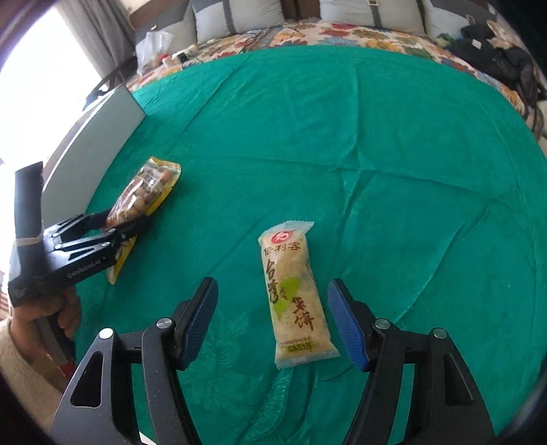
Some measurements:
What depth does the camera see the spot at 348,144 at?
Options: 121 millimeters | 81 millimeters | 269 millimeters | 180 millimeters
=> 180 millimeters
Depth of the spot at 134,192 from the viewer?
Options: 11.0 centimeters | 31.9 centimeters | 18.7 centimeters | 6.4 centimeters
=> 18.7 centimeters
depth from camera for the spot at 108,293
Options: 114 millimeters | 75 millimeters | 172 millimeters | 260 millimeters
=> 172 millimeters
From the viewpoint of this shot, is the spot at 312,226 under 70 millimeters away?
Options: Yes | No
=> No
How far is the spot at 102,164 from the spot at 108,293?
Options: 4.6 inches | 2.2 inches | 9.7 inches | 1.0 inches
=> 9.7 inches
